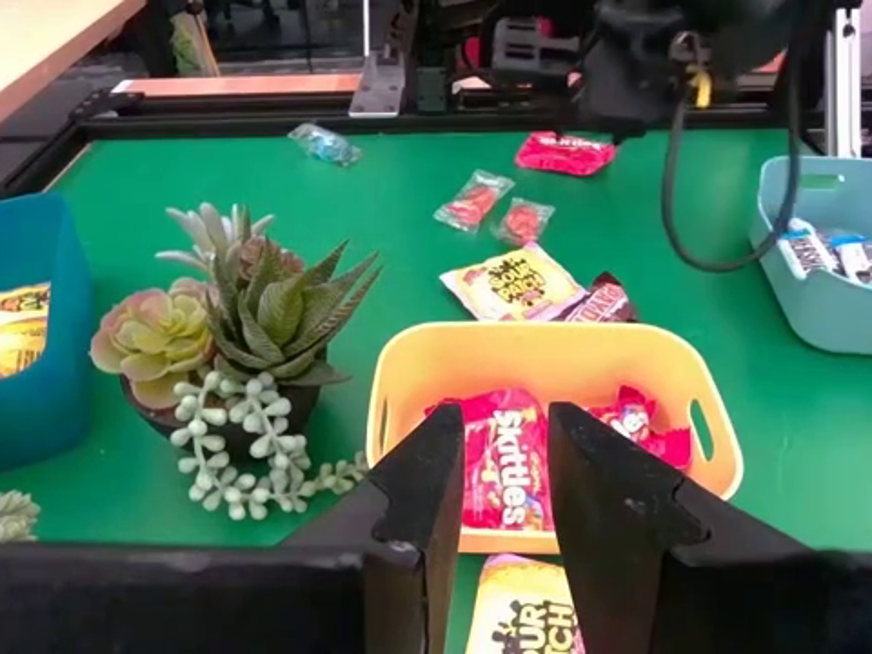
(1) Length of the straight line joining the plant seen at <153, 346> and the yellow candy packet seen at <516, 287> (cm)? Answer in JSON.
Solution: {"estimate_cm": 22.9}
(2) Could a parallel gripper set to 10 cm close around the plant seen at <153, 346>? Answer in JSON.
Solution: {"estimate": true}
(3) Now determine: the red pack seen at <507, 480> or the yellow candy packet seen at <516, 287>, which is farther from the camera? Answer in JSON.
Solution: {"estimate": "yellow candy packet"}
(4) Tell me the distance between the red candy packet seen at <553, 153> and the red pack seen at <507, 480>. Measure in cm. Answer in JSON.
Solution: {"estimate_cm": 36.4}
